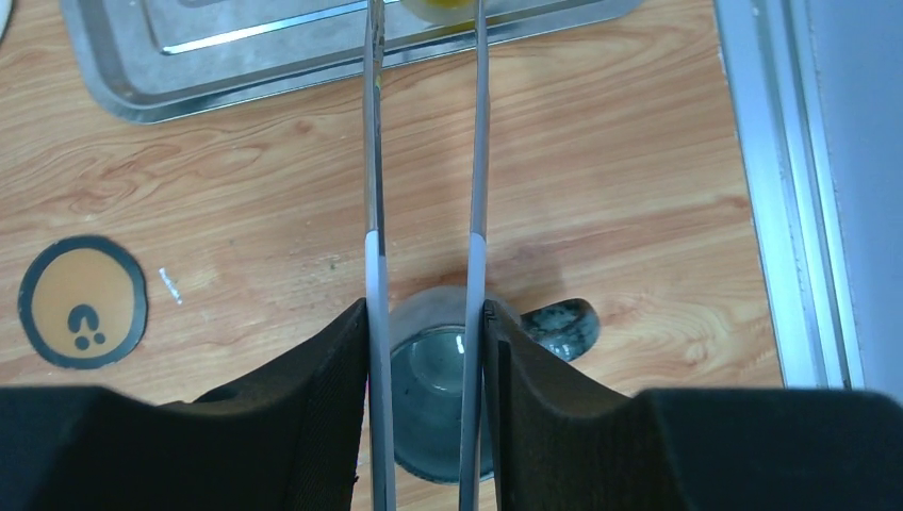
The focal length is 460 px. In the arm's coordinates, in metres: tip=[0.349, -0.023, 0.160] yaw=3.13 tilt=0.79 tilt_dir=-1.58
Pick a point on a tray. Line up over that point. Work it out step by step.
Tray: pixel (180, 58)
Going straight down, the gripper lands at: (439, 266)
Gap right in the picture ≈ -0.160 m
Gap up in the picture ≈ 0.129 m
Picture right, in the arm's axes = (cos(yaw), sin(yaw)) = (cos(3.13), sin(3.13)) = (-1.000, 0.012)
Picture up, in the arm's axes = (-sin(yaw), cos(yaw)) = (-0.012, -1.000)
Move = gap right × picture right + gap up × picture up = -0.160 × (-1.000, 0.012) + 0.129 × (-0.012, -1.000) = (0.158, -0.131) m
Goal = tip + move = (0.349, -0.023) + (0.158, -0.131) = (0.507, -0.154) m
Length of the move = √(0.158² + (-0.131)²) = 0.205 m
Already lined up (within 0.02 m)? 0.205 ≥ 0.02, so no
